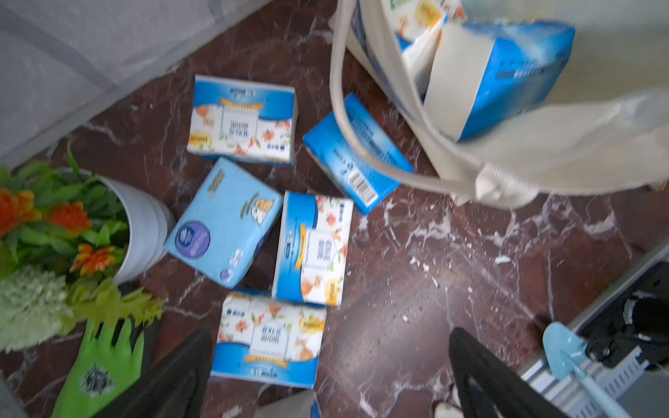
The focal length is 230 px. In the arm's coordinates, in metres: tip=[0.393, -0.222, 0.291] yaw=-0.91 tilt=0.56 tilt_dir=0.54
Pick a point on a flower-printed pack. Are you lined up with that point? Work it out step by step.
Flower-printed pack: pixel (310, 272)
Spot straight below the gripper: (320, 264)
Error right in the image ≈ -0.014 m
Error up in the image ≈ -0.008 m
Image right, in the arm's axes = (cos(yaw), sin(yaw)) = (cos(-0.91), sin(-0.91)) = (0.614, -0.790)
Image up, in the arm's axes = (-sin(yaw), cos(yaw)) = (0.790, 0.614)
Move = error right · image right + error up · image up = -0.014 · (0.614, -0.790) + (-0.008) · (0.790, 0.614) = (-0.015, 0.006) m
Goal = tip + move = (0.393, -0.222) + (-0.015, 0.006) = (0.378, -0.216) m
Length of the move = √((-0.015)² + 0.006²) = 0.016 m
Lined up (within 0.02 m)? 0.016 < 0.02, so yes
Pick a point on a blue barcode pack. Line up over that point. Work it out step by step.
Blue barcode pack: pixel (359, 180)
Spot straight below the gripper: (320, 264)
Error right in the image ≈ 0.049 m
Error up in the image ≈ 0.102 m
Image right, in the arm's axes = (cos(yaw), sin(yaw)) = (cos(-0.91), sin(-0.91)) = (0.614, -0.790)
Image up, in the arm's axes = (-sin(yaw), cos(yaw)) = (0.790, 0.614)
Move = error right · image right + error up · image up = 0.049 · (0.614, -0.790) + 0.102 · (0.790, 0.614) = (0.111, 0.024) m
Goal = tip + move = (0.393, -0.222) + (0.111, 0.024) = (0.504, -0.198) m
Length of the move = √(0.111² + 0.024²) = 0.114 m
Already lined up (within 0.02 m)? 0.114 ≥ 0.02, so no
